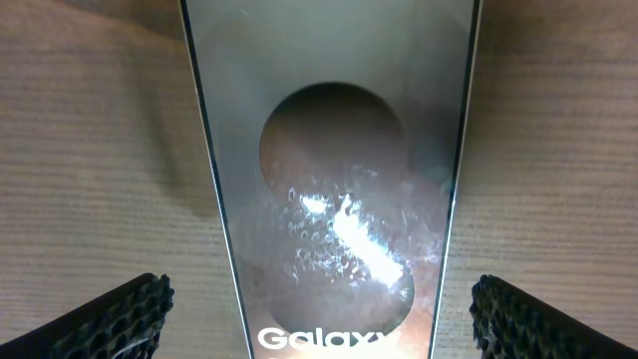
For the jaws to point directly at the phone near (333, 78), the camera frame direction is up.
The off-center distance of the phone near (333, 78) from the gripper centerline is 0.4cm right.
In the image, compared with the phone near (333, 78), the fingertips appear lower.
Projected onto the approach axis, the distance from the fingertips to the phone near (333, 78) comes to 2.3cm.
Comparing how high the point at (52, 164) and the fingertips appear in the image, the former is higher.
